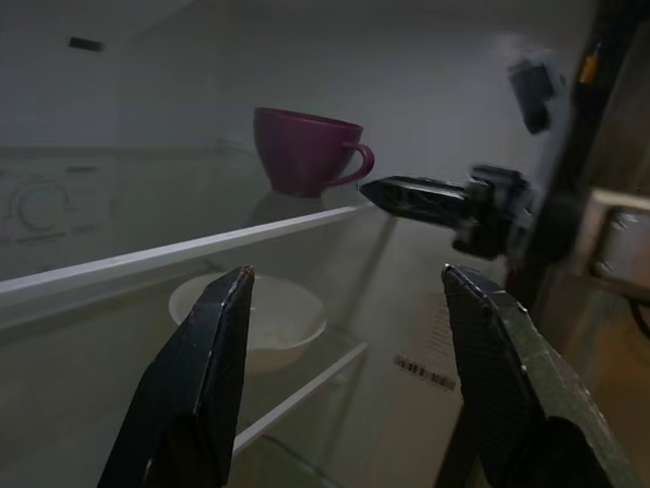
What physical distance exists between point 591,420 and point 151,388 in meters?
0.068

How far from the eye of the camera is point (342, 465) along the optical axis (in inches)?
20.32

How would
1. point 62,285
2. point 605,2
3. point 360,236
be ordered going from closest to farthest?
point 62,285
point 605,2
point 360,236

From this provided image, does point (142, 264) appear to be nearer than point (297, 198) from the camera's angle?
Yes

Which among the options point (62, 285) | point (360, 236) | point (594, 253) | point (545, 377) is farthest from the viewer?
point (360, 236)

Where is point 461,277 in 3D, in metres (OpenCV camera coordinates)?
(0.031, 0.008, 0.099)

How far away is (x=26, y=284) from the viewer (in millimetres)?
159

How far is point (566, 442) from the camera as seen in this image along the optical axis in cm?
6.5

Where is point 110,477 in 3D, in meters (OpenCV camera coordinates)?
(-0.030, 0.033, 0.063)

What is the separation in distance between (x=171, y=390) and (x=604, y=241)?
22.7 centimetres

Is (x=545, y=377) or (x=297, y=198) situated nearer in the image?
(x=545, y=377)

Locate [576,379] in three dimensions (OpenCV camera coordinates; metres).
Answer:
(0.041, 0.022, 0.071)

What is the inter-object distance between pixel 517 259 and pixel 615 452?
0.725 feet

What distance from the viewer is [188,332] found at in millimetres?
80

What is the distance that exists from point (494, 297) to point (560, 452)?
0.029 m

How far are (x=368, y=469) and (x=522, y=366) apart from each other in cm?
49.0

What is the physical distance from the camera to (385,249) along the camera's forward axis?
1.478ft

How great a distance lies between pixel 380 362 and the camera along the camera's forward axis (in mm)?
472

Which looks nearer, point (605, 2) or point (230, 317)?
point (230, 317)

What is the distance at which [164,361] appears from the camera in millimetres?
75

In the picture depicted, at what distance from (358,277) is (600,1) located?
31.3 centimetres

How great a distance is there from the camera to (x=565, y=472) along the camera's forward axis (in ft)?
0.214

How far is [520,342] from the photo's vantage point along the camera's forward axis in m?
0.075
